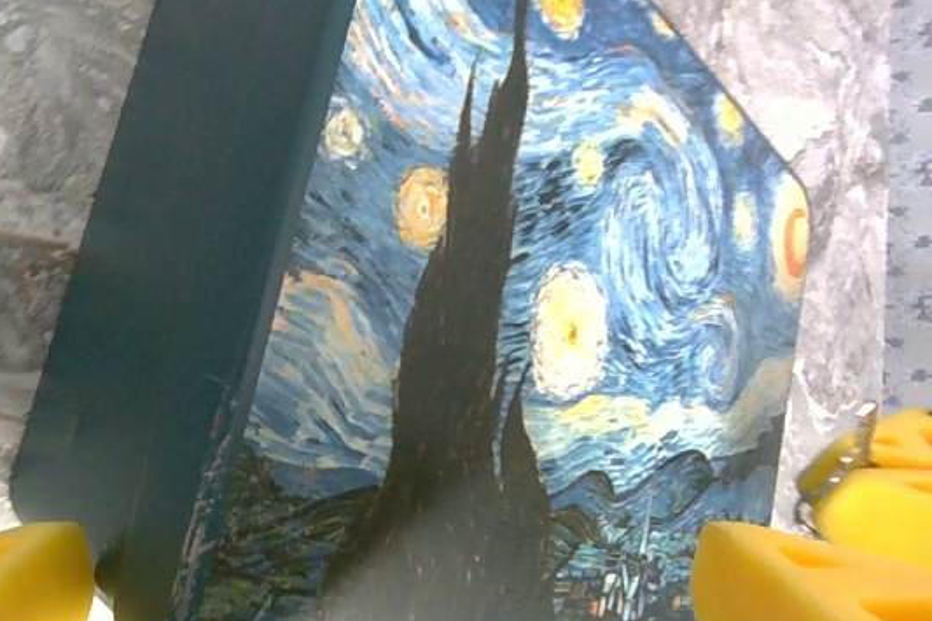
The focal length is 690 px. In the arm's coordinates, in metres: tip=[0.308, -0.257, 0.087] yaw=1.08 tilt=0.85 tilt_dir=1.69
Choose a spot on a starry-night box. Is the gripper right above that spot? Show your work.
Starry-night box: at (420, 362)
Where the gripper would land: (390, 561)
Gap right in the image: about 0.002 m
Gap up in the image: about 0.027 m
Image right, in the arm's axes = (cos(yaw), sin(yaw)) = (cos(1.08), sin(1.08)) = (0.471, 0.882)
Image up, in the arm's axes = (-sin(yaw), cos(yaw)) = (-0.882, 0.471)
Move = gap right * image right + gap up * image up = 0.002 * (0.471, 0.882) + 0.027 * (-0.882, 0.471) = (-0.023, 0.014) m
Goal = tip + move = (0.308, -0.257) + (-0.023, 0.014) = (0.285, -0.243) m
Distance to move = sqrt((-0.023)^2 + 0.014^2) = 0.027 m
Lined up (within 0.02 m)? 0.027 >= 0.02, so no
